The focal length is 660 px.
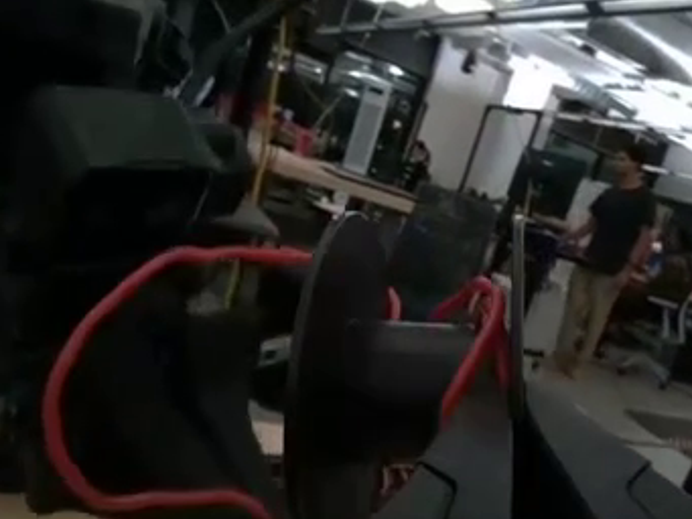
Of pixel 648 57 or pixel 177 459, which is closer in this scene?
pixel 177 459

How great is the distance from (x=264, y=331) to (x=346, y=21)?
558.5cm

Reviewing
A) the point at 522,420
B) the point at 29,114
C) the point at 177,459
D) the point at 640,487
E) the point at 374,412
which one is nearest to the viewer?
the point at 640,487

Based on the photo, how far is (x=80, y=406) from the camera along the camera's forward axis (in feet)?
0.634

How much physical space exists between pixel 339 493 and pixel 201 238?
129mm

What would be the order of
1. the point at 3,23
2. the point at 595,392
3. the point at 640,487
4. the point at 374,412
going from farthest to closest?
the point at 595,392 > the point at 3,23 > the point at 374,412 > the point at 640,487

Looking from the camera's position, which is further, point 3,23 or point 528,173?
point 528,173

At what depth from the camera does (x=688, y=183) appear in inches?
192.78

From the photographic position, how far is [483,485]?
0.214 feet

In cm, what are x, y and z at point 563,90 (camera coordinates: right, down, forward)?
(171.7, -134.3, 509.2)

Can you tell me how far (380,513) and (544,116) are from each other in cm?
530.8

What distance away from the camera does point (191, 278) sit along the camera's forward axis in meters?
0.229

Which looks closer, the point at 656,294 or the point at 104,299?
the point at 104,299

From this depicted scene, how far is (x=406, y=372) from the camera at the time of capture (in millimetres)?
134

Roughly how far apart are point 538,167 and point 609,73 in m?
1.161

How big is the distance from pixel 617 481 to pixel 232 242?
206mm

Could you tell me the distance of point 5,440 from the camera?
20.2cm

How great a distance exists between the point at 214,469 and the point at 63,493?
0.142ft

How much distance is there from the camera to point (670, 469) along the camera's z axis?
3.236 metres

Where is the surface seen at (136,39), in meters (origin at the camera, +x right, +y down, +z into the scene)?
(-0.072, -0.077, 0.248)

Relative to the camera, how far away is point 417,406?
13.2cm

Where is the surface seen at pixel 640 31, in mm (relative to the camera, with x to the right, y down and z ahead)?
(2145, -1676, 4632)

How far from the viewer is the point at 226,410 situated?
20.4cm
